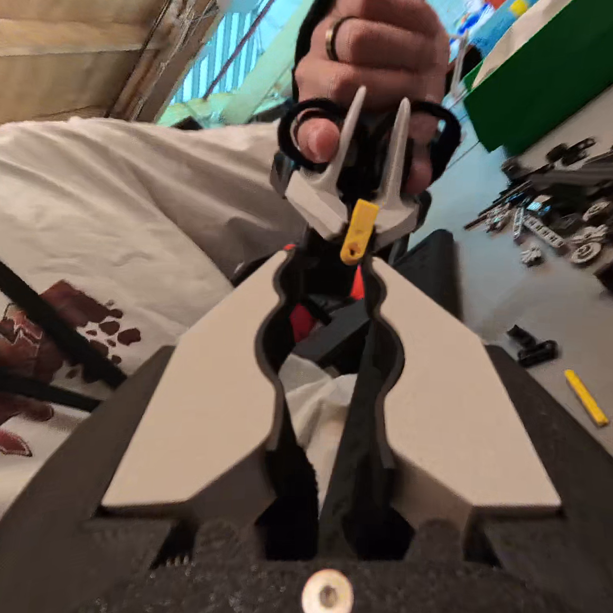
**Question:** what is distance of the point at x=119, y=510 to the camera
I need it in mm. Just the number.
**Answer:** 66

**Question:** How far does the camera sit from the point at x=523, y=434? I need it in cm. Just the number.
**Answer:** 7.1

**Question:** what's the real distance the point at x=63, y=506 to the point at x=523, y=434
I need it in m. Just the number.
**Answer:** 0.074

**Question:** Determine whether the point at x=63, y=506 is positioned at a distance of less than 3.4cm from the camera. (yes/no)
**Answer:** No

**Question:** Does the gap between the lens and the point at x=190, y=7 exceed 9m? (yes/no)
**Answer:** No

